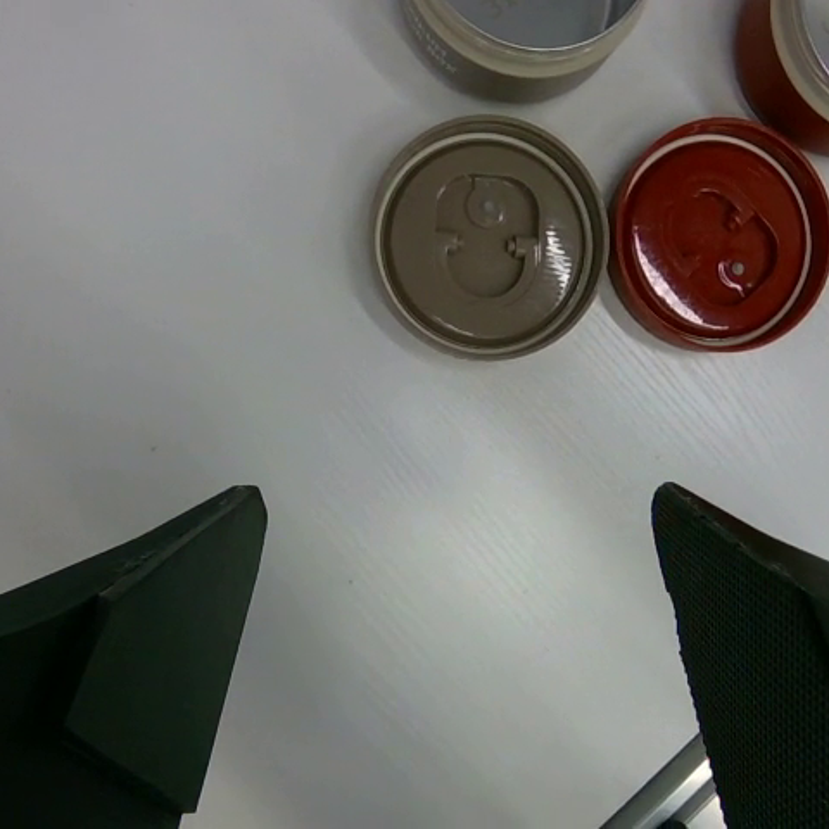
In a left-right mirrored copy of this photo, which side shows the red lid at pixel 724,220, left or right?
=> left
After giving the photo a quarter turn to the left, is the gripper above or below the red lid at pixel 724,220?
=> below
